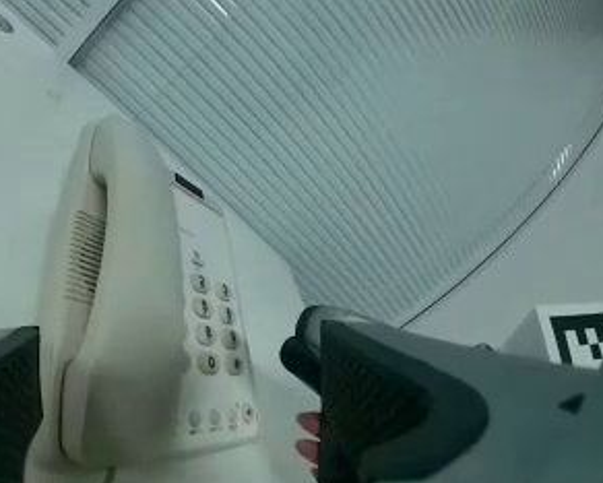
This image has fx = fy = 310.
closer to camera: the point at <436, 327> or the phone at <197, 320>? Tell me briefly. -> That would be the phone at <197, 320>.
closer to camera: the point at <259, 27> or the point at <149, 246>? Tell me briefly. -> That would be the point at <149, 246>.
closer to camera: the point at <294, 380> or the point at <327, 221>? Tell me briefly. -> That would be the point at <294, 380>.
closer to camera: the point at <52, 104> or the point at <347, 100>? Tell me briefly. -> That would be the point at <52, 104>.
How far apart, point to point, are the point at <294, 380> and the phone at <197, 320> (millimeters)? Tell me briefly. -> Approximately 220 millimeters.
